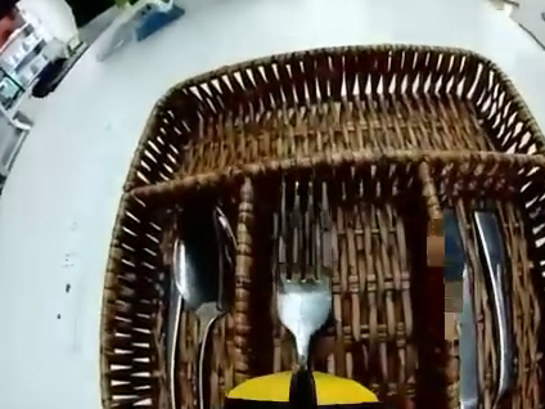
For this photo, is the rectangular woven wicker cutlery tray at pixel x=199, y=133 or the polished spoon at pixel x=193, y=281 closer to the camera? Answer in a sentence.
Comparing how far the rectangular woven wicker cutlery tray at pixel x=199, y=133 and the polished spoon at pixel x=193, y=281 are from the camera, the nearer is the polished spoon.

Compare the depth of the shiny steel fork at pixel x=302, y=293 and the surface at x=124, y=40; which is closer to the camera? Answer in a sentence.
Between the shiny steel fork at pixel x=302, y=293 and the surface at x=124, y=40, the one more in the foreground is the shiny steel fork at pixel x=302, y=293.

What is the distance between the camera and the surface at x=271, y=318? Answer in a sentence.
From the viewpoint of this photo, the surface at x=271, y=318 is 13.1 cm away.

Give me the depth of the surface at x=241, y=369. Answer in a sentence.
The depth at the surface at x=241, y=369 is 9.4 cm.

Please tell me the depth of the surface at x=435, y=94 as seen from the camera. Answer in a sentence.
The camera is separated from the surface at x=435, y=94 by 17.2 cm.

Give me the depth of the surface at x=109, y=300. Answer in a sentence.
The range from the camera to the surface at x=109, y=300 is 12.2 cm.

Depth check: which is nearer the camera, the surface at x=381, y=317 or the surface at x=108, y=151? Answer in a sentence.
Comparing the surface at x=381, y=317 and the surface at x=108, y=151, the smaller distance from the camera belongs to the surface at x=381, y=317.

